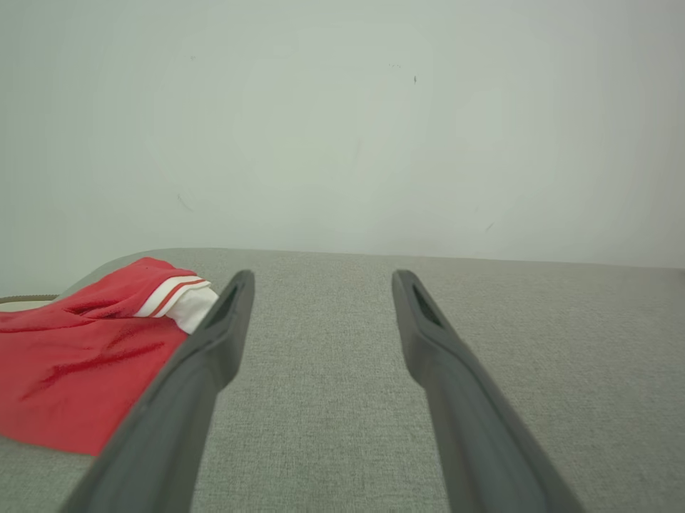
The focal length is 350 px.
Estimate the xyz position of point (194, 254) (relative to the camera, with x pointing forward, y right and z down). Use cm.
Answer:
(45.0, -19.7, -0.3)

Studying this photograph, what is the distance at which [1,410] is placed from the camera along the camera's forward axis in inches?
7.41

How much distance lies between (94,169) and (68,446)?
51.5 centimetres

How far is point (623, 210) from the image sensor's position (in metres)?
0.643

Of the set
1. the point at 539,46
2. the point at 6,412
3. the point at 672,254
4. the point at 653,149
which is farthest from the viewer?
the point at 672,254

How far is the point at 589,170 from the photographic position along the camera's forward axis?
609mm

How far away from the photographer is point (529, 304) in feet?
1.202

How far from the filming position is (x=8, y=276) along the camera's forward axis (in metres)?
0.615

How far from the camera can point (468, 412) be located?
6.6 cm

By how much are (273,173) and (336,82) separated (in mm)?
174

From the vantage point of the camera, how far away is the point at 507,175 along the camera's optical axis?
1.983 ft

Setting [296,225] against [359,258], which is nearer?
[359,258]

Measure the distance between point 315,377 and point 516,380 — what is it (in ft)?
0.486

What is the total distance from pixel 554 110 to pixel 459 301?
0.412m

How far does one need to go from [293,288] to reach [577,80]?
0.556 meters

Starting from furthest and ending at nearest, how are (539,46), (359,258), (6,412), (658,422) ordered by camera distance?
1. (539,46)
2. (359,258)
3. (658,422)
4. (6,412)

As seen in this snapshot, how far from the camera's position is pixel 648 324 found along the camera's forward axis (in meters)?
0.353

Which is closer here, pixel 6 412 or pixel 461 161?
pixel 6 412

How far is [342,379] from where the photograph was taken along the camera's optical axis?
25.3cm

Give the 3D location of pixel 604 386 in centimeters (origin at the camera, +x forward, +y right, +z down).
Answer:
(26.9, 19.4, 9.7)

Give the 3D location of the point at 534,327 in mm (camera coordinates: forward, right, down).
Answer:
(329, 174, 65)

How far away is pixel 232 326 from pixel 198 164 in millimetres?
549

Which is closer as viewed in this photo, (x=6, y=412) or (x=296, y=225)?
(x=6, y=412)
